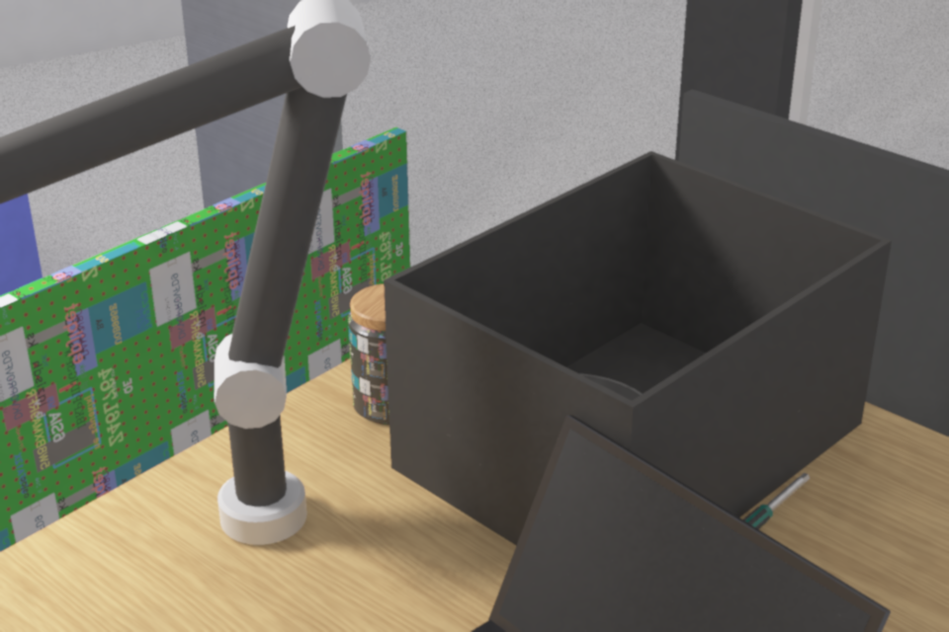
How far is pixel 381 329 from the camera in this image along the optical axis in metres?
1.491

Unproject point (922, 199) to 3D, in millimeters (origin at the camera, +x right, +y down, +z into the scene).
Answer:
(558, -145, 1831)

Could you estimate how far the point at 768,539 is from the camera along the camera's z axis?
3.623ft

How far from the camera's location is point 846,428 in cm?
153.0

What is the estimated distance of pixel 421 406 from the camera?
1411mm

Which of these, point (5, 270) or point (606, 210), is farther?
point (5, 270)

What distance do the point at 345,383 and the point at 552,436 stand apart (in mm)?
398

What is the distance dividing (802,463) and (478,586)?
369mm

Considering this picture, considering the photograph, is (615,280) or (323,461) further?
(615,280)

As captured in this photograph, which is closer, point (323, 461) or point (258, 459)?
point (258, 459)

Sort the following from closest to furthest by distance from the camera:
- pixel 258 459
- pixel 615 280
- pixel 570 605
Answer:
pixel 570 605 → pixel 258 459 → pixel 615 280

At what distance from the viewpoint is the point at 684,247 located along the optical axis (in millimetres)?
1630

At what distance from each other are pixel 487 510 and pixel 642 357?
34.5 cm

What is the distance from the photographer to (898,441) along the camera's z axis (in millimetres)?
1527

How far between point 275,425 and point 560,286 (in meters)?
0.381

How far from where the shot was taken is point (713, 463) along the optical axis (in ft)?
4.390

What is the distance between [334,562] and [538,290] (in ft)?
1.220

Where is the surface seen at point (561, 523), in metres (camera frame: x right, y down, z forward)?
(0.074, 0.175, 1.238)

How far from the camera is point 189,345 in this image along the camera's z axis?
1790mm

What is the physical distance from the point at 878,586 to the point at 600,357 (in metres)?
0.441

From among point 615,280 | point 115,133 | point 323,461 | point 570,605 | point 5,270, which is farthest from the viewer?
point 5,270

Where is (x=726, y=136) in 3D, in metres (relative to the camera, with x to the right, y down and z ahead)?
(0.343, -0.244, 2.001)

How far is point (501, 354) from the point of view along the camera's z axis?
1.292 metres
